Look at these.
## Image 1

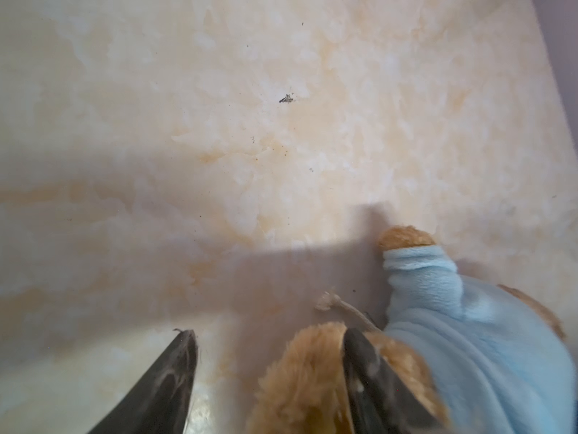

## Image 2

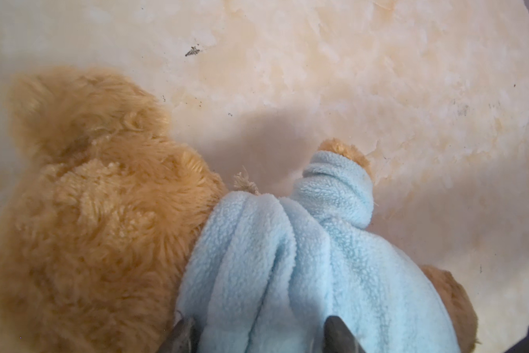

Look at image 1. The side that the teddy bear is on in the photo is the right.
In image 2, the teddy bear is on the left.
